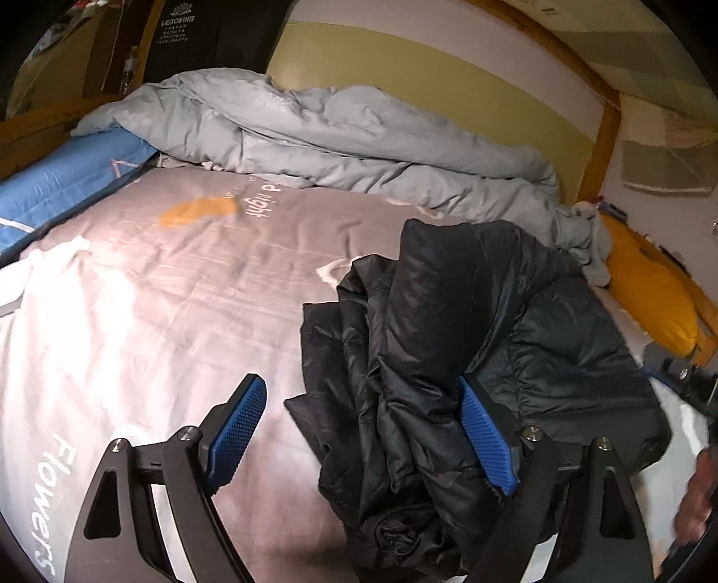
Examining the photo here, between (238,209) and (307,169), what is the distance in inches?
8.44

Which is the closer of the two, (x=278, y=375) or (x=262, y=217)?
(x=278, y=375)

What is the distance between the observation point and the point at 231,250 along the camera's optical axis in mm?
307

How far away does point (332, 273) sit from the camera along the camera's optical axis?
33.0 centimetres

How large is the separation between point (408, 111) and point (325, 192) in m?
0.315

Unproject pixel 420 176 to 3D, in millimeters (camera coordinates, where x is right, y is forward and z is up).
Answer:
(143, 588, 293)

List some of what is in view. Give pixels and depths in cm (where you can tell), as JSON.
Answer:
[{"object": "black quilted puffer jacket", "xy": [471, 359]}, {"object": "grey printed bedsheet", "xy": [157, 314], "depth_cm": 19.1}]

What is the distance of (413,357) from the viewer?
10.9 centimetres

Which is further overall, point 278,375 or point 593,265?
point 593,265

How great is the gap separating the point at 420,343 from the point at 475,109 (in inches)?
43.40

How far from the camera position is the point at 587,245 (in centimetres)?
72.2

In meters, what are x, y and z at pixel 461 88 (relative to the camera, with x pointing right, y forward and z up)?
(0.381, 0.749, 0.798)

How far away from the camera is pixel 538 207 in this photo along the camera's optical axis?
634 millimetres

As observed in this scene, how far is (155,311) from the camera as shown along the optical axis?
19.3cm

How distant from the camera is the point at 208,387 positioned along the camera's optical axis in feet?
0.528

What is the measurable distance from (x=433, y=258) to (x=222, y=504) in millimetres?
164

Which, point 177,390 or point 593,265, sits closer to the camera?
point 177,390

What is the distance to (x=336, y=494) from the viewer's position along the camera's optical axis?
0.351 feet
